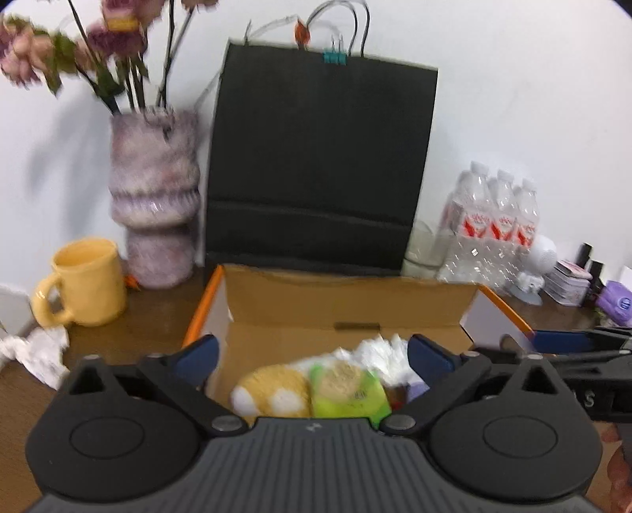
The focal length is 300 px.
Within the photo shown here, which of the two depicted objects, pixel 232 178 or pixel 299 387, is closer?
pixel 299 387

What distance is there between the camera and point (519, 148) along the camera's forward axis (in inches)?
16.64

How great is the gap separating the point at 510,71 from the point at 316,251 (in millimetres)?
487

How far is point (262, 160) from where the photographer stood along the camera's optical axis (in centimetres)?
31.9

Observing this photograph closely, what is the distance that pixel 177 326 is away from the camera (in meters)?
0.314

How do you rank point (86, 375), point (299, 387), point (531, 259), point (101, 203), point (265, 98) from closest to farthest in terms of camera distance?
1. point (86, 375)
2. point (299, 387)
3. point (265, 98)
4. point (101, 203)
5. point (531, 259)

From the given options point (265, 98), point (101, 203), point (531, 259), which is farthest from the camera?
point (531, 259)

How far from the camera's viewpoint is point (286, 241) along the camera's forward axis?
36.0cm

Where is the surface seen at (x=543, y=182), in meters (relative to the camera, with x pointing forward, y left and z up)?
(0.452, -0.469, 0.167)

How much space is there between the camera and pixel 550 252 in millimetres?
439

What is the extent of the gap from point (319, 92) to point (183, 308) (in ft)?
1.016

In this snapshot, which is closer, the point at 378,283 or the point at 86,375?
the point at 86,375

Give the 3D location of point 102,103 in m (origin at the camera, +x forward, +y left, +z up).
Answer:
(0.355, 0.369, 0.279)

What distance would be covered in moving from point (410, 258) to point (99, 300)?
1.426ft

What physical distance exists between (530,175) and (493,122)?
13.8 centimetres

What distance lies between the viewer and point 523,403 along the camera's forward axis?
5.5cm

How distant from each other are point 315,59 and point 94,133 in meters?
0.400

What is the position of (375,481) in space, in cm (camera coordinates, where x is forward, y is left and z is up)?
(4.1, -1.1, -3.9)

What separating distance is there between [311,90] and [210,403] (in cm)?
32.7

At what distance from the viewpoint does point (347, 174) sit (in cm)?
33.0

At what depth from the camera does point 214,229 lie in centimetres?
34.3

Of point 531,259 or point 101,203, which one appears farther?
point 531,259

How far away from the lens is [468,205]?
0.417 metres
